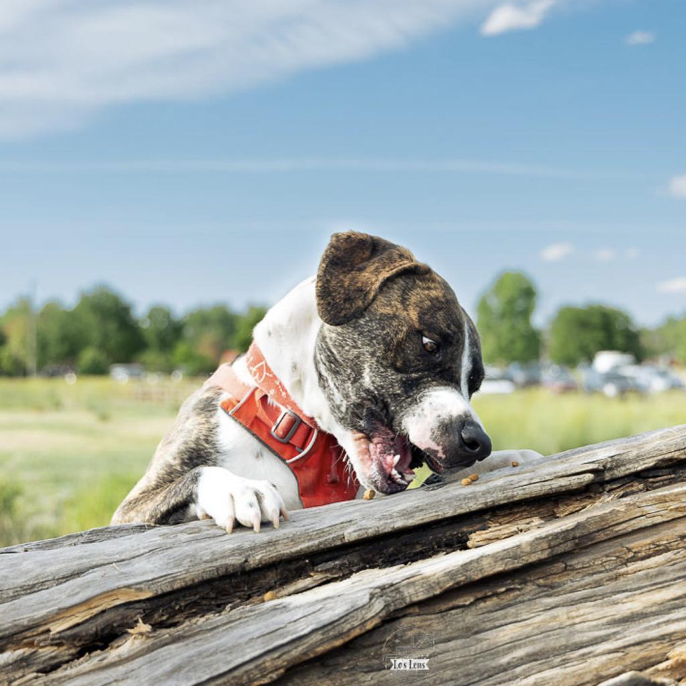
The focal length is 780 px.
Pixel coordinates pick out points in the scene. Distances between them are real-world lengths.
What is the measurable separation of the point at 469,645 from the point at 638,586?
620 millimetres

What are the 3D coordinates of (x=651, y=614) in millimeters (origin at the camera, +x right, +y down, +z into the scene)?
(1009, 889, 2561)

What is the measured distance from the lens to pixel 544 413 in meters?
12.6

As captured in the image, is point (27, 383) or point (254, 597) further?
point (27, 383)

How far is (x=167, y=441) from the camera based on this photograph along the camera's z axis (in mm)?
3455

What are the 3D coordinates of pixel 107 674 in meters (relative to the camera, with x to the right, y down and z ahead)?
(-0.69, 0.98, 2.31)

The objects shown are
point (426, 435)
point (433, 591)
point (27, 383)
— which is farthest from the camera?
point (27, 383)

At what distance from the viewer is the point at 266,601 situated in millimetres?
2455

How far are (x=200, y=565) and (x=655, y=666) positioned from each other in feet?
4.88

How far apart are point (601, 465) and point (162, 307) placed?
219 feet

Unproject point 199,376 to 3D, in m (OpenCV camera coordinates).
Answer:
(-8.59, 2.02, 46.78)

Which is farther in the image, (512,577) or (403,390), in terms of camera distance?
(403,390)

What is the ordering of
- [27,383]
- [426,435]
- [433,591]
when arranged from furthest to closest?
[27,383], [426,435], [433,591]

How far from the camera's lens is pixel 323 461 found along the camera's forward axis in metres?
3.26

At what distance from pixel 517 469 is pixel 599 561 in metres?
0.41

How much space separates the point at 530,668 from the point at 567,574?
34 cm

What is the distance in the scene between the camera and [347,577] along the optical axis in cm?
253

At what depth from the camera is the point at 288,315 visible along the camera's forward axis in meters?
3.26

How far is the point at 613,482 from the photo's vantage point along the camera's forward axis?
2.75 m

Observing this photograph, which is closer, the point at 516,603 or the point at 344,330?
the point at 516,603

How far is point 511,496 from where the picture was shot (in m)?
2.66

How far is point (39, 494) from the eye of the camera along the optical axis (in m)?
11.0

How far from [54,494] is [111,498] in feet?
10.9
